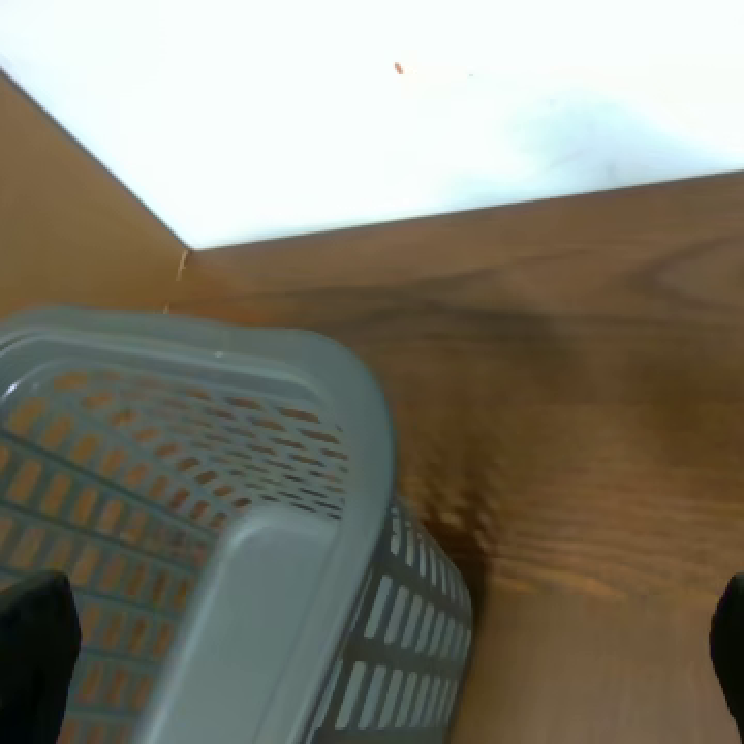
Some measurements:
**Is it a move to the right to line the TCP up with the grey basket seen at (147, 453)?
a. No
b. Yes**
a

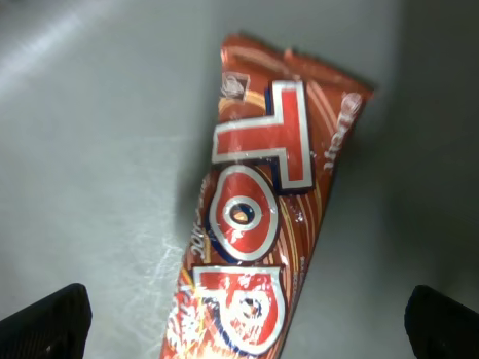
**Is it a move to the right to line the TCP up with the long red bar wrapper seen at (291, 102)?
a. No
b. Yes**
b

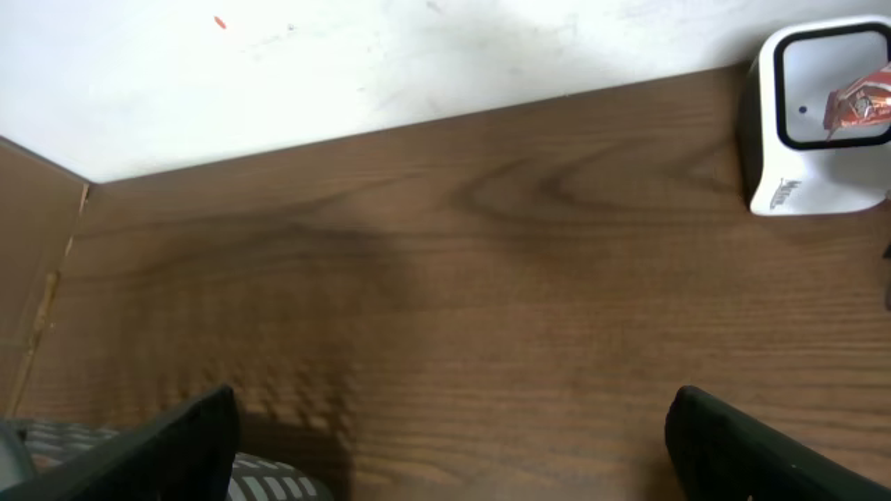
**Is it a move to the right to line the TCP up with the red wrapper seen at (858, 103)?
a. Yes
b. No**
a

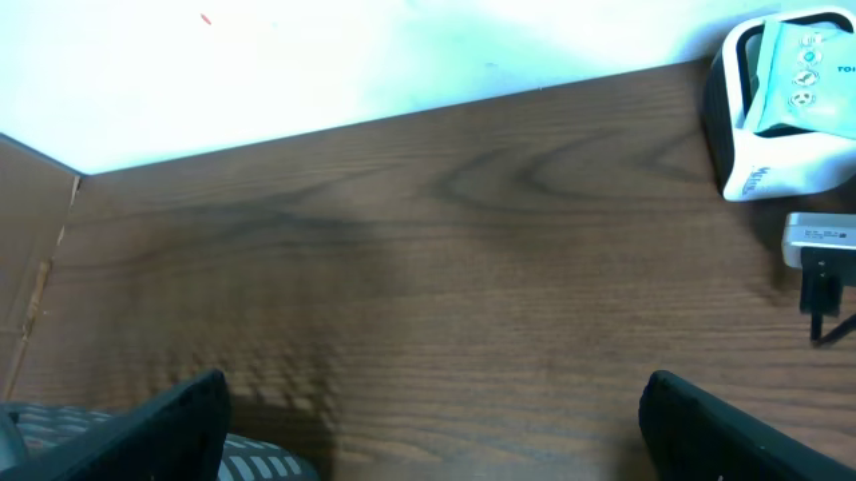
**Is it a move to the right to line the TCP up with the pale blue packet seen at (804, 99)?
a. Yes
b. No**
a

